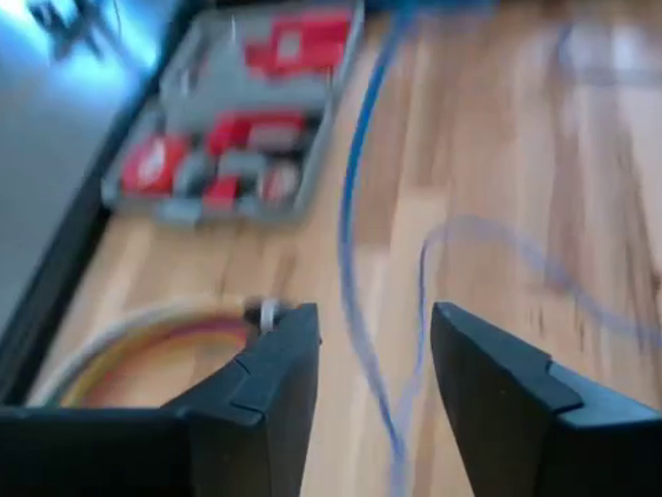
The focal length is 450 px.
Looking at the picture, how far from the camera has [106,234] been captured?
0.410 m

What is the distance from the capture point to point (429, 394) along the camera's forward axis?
275 mm

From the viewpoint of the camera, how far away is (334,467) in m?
0.269

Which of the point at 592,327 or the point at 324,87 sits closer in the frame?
the point at 592,327

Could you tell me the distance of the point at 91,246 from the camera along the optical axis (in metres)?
0.401

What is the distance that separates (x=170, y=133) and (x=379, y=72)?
207 mm

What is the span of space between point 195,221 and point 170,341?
0.321 feet

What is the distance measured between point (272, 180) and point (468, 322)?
0.295m

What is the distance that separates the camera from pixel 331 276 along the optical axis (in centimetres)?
33.1

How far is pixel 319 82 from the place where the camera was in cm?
40.5

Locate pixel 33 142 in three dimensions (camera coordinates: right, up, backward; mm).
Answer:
(-1337, 474, -1982)

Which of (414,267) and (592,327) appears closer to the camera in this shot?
(592,327)

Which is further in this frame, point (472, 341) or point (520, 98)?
point (520, 98)

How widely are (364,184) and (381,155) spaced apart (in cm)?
3.1

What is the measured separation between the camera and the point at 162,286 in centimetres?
36.6

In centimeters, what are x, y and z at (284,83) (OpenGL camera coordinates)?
(-4.3, 15.4, -41.9)

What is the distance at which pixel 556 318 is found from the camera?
0.276 meters
